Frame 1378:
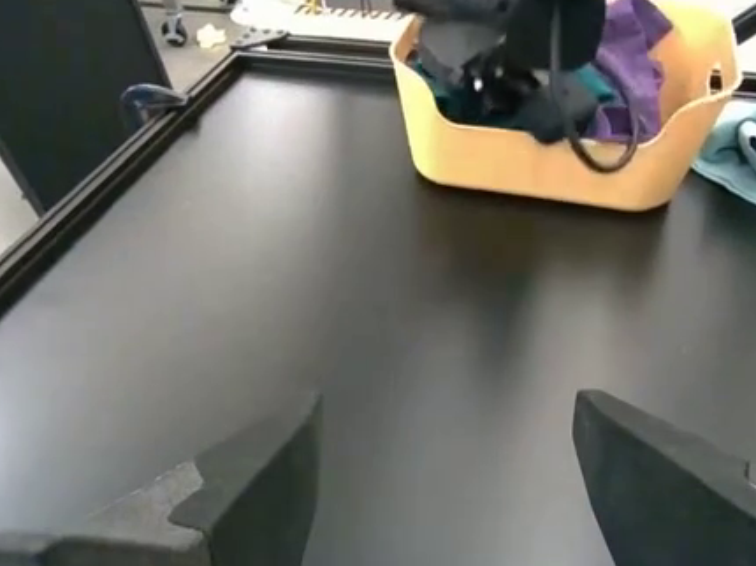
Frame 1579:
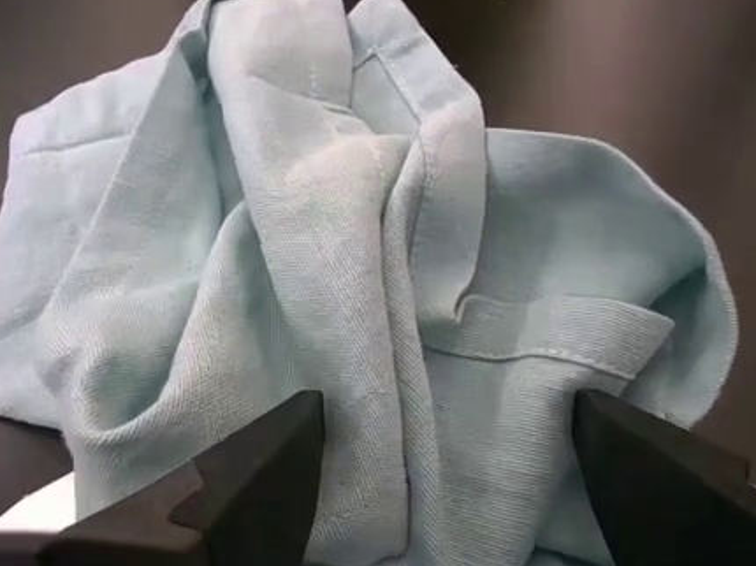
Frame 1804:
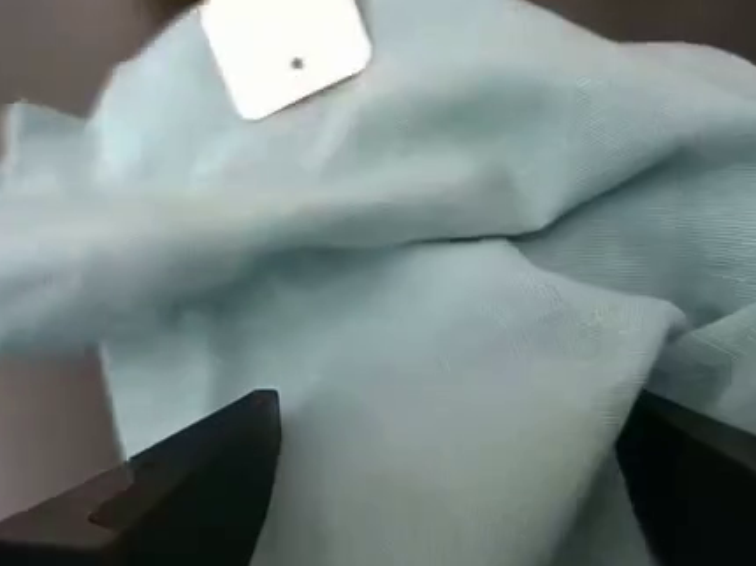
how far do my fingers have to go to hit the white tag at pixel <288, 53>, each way 3.8cm left; 6.8cm up; 6.0cm forward
